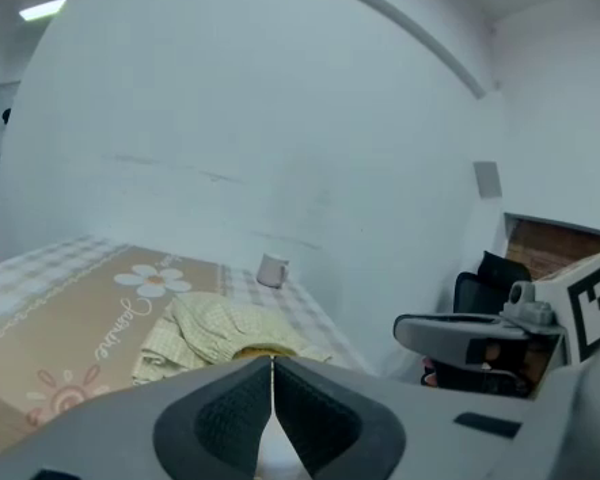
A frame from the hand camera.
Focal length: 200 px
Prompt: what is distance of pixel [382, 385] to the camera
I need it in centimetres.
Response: 6.6 cm

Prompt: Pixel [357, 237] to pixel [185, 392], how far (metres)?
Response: 0.814 m

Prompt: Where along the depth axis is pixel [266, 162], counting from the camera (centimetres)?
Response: 65.6 cm

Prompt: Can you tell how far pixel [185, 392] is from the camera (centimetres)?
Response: 5.5 cm

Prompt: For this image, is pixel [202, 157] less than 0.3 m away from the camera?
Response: no

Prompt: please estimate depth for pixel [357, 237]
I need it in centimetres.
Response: 82.0 cm

